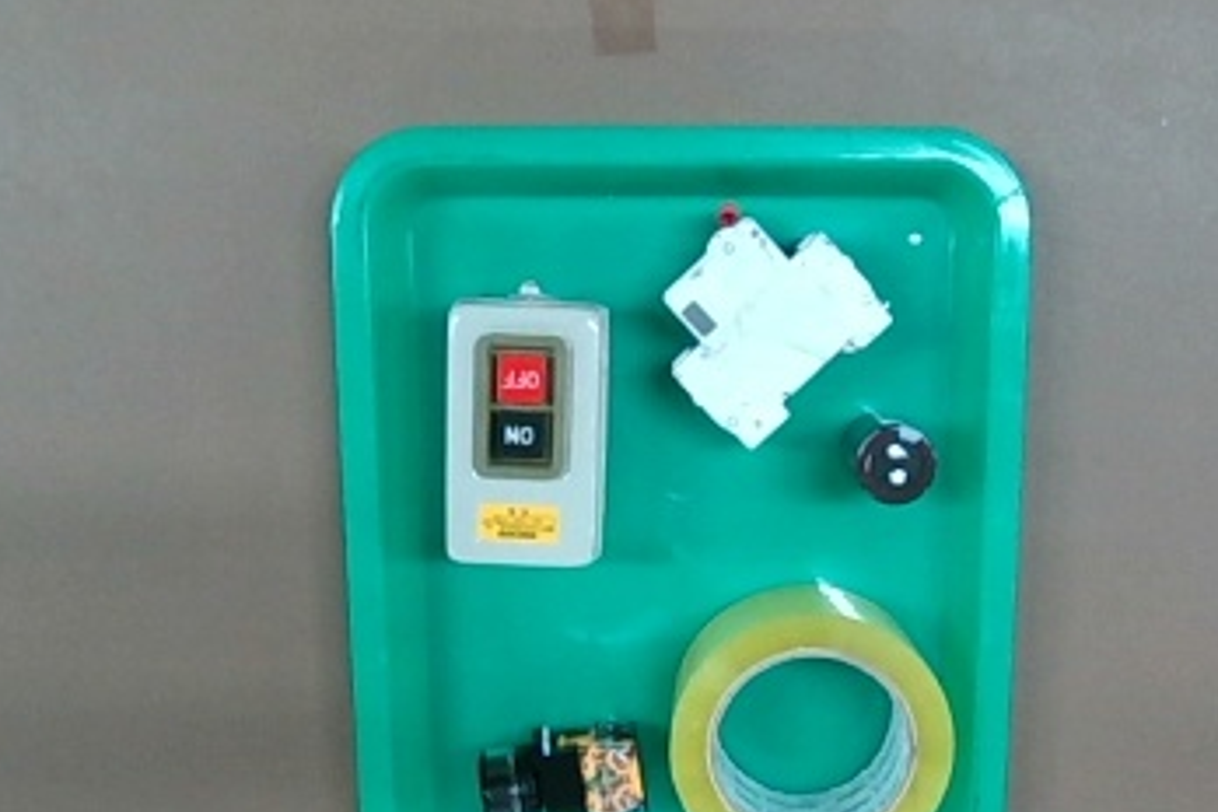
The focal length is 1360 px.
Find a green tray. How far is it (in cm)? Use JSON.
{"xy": [428, 719], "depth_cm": 56.7}
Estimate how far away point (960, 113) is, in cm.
52.3
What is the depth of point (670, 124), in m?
0.522
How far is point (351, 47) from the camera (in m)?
0.515
